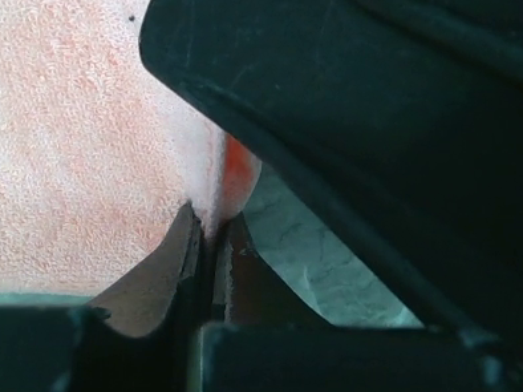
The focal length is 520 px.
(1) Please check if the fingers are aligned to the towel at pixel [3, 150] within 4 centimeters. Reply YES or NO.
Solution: NO
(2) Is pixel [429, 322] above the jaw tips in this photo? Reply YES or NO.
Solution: NO.
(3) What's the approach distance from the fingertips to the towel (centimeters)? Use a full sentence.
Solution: Along the gripper's pointing direction, the towel lies ahead of the fingertips by 2.1 centimeters.
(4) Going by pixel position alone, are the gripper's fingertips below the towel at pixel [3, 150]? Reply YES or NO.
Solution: YES.
